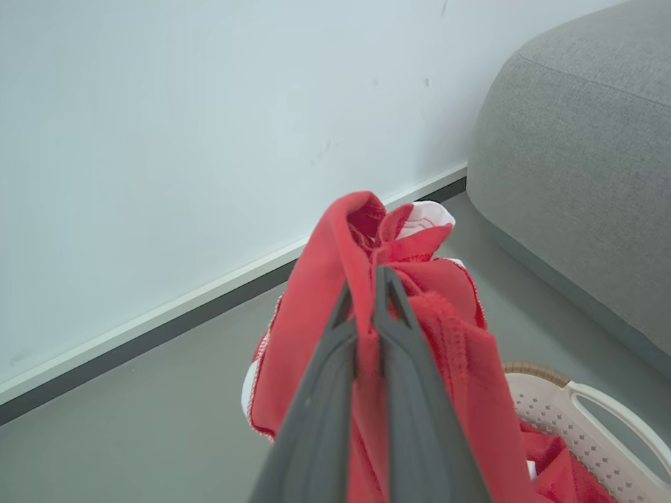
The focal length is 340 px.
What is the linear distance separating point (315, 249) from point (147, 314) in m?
0.470

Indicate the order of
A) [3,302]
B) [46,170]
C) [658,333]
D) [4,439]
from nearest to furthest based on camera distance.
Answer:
[658,333] → [46,170] → [3,302] → [4,439]

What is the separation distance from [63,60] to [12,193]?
147mm

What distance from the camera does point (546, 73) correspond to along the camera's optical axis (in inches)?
13.72

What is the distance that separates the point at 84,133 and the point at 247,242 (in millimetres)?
231

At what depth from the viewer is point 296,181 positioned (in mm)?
503

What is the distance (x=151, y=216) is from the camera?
17.29 inches

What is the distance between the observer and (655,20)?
321 millimetres

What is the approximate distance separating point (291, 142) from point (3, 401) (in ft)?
1.752

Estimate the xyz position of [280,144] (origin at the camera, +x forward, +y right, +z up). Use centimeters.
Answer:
(46.2, -7.1, 14.3)

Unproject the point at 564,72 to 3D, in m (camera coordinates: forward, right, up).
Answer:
(0.334, 0.242, 0.191)

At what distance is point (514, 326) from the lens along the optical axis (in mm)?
475

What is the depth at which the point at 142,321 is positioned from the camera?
50.7 centimetres

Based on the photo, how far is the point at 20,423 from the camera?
493mm

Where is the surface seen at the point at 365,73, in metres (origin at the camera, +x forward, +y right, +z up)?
(0.457, 0.041, 0.239)

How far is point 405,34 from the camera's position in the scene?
45.0 centimetres

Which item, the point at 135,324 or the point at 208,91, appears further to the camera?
the point at 135,324

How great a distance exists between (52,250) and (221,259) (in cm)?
19.5

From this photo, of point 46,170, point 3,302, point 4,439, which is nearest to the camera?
point 46,170

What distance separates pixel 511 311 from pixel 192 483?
49.7cm

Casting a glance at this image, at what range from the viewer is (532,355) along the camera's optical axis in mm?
440

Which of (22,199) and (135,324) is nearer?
(22,199)

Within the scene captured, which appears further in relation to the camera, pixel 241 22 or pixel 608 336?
pixel 608 336
